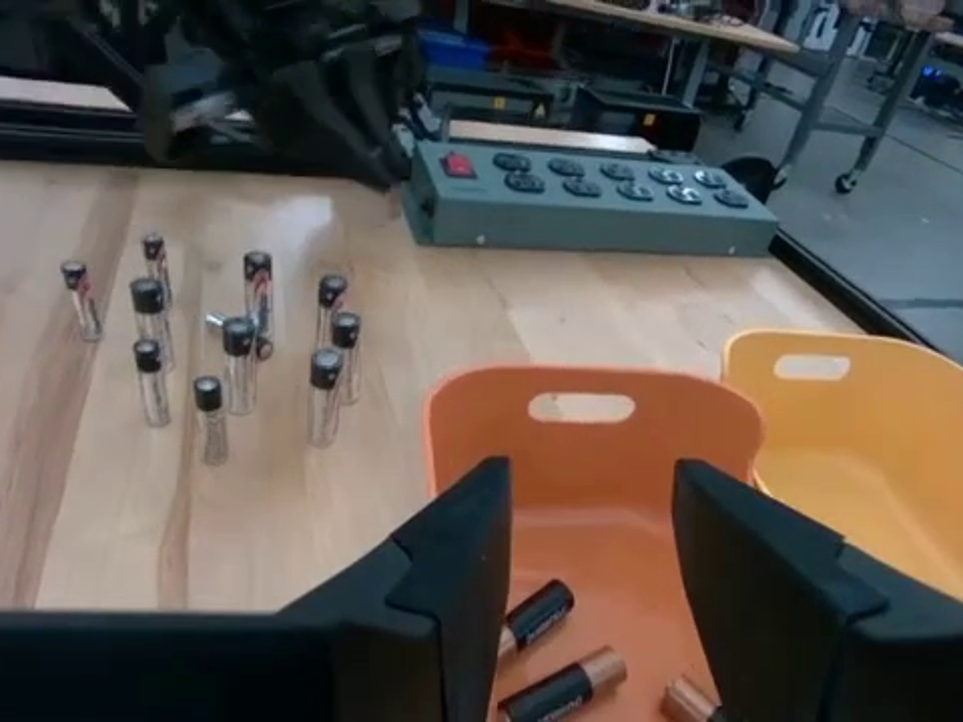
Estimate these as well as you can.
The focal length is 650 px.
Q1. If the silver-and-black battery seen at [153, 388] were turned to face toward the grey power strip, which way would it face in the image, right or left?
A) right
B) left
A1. A) right

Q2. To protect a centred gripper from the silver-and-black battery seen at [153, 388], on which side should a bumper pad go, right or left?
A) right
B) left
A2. B) left

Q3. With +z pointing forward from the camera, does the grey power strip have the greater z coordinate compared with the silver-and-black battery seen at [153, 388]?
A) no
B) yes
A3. B) yes

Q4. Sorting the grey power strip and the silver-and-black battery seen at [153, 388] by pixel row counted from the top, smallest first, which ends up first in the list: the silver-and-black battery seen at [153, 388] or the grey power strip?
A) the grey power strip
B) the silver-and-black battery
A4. A) the grey power strip

